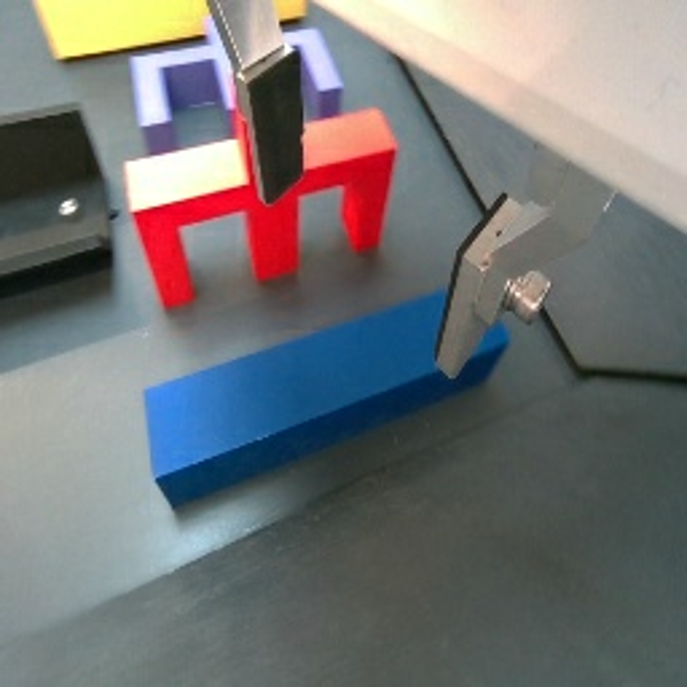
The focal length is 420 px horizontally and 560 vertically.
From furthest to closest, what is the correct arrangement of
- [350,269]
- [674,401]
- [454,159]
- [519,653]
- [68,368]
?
1. [454,159]
2. [350,269]
3. [68,368]
4. [674,401]
5. [519,653]

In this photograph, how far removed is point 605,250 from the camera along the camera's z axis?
27.0cm

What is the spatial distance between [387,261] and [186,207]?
0.473ft

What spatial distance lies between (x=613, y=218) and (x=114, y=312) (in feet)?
1.08

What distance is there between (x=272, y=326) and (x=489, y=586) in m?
0.17

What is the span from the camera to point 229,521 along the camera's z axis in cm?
22.6

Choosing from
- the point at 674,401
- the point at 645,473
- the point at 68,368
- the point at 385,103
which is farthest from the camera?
the point at 385,103

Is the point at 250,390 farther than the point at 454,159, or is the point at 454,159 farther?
the point at 454,159

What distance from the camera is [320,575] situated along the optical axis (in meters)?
0.18

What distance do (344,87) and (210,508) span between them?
305mm

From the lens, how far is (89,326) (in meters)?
0.27

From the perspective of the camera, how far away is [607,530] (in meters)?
0.17

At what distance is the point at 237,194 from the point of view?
0.24 meters

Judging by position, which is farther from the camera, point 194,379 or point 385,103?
point 385,103

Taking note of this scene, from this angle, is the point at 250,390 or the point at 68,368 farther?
the point at 68,368

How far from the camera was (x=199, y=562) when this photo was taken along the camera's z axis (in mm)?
203

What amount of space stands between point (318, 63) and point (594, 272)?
0.802 ft

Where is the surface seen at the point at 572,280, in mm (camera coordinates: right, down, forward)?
(161, -32, 282)

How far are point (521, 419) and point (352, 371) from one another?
10.6 cm

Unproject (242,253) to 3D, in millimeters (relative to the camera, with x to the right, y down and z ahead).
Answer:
(-67, -48, 300)

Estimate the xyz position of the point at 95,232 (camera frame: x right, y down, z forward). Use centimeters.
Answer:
(-16.6, -5.8, 28.7)

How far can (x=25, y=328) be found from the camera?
0.26 meters

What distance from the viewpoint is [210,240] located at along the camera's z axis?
0.30m
